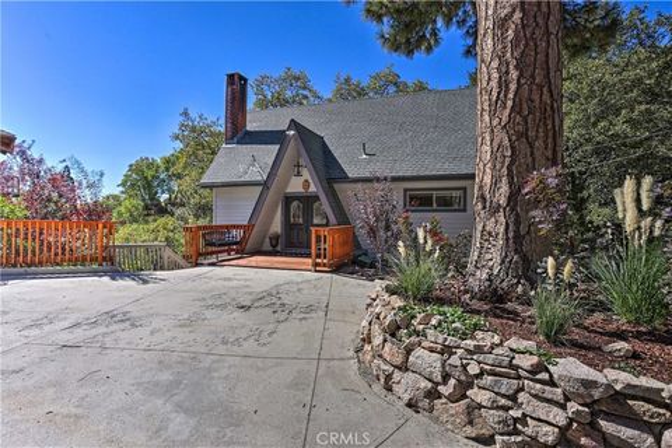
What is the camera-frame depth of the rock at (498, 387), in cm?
226.2
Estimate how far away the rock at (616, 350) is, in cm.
224.6
